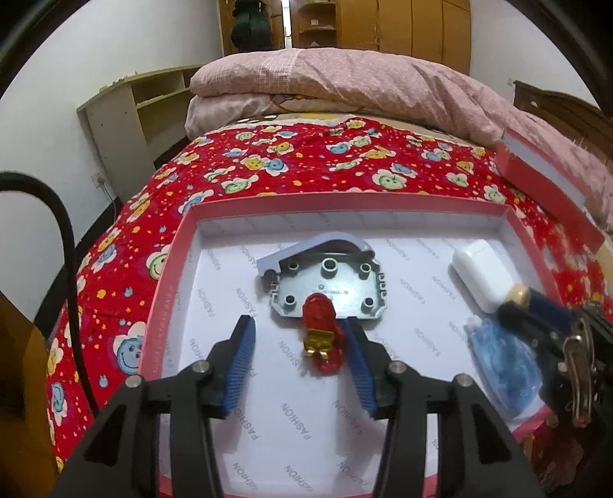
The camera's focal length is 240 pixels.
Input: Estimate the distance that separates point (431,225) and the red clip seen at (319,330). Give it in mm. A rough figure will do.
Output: 127 mm
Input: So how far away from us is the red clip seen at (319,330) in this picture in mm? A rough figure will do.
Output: 110 mm
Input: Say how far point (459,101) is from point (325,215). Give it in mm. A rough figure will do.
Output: 637 mm
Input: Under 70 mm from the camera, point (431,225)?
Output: nope
